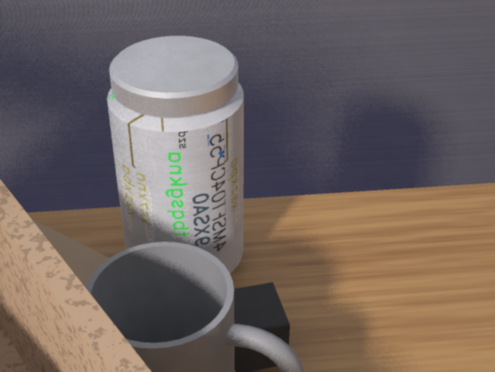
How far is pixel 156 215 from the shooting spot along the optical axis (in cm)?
42.4

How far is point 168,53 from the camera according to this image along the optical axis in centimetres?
41.6

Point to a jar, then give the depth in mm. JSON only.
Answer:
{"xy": [179, 145], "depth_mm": 395}

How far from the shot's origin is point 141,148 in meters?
0.400

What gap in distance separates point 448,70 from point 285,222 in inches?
18.98

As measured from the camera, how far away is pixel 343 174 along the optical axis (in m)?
0.993

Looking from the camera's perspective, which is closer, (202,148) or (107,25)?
(202,148)

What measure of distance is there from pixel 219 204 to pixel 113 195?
565 millimetres

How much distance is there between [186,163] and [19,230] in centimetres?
10.6

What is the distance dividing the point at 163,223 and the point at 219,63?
3.74 inches

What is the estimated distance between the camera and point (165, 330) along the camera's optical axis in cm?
40.1

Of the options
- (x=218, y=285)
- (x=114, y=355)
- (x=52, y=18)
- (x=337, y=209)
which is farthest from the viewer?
(x=52, y=18)

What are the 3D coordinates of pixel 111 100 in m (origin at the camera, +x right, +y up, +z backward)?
(-0.074, 0.046, -0.410)

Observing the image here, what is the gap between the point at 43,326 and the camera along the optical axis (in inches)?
13.15

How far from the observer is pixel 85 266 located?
0.482 m

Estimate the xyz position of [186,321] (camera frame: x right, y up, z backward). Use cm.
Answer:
(-3.2, -7.1, -39.6)

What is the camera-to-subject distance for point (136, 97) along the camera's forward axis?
0.386 meters

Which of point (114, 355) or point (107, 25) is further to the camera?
point (107, 25)
